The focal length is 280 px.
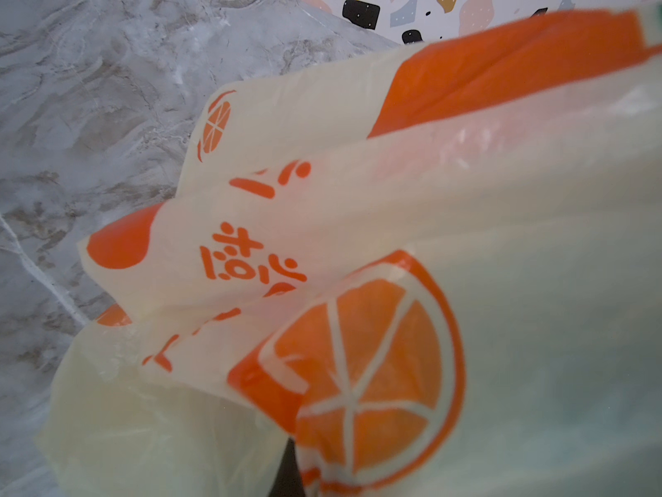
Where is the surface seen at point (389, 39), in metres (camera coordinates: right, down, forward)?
(0.089, -0.303, 0.448)

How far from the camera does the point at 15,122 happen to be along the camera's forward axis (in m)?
0.212

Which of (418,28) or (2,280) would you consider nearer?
(2,280)

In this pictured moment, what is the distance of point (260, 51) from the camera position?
335 millimetres

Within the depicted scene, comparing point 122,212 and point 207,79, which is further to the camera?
point 207,79

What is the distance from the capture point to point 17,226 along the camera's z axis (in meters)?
0.191

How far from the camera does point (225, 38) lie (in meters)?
0.320

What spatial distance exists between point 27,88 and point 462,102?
33.1cm

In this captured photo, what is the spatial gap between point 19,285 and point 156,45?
0.240 metres

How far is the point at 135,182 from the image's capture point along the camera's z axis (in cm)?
23.1

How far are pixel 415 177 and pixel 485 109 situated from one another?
0.066 ft

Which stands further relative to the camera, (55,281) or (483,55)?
(55,281)

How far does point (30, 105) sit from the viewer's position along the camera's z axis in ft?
0.721

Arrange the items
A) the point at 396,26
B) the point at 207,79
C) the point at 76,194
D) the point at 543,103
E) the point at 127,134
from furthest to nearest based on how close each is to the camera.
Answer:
1. the point at 396,26
2. the point at 207,79
3. the point at 127,134
4. the point at 76,194
5. the point at 543,103

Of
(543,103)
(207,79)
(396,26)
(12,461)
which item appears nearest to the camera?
(543,103)

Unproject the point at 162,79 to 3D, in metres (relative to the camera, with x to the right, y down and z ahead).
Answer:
(-0.166, -0.155, 0.273)

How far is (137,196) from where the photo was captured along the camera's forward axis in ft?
0.749

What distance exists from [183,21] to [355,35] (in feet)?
0.758

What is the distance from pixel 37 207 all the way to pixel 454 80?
0.915 feet

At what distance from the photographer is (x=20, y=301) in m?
0.178

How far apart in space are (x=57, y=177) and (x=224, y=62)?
0.638 ft

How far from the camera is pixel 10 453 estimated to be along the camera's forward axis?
0.153m

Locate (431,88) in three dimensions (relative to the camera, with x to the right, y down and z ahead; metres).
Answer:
(0.028, -0.041, 0.079)
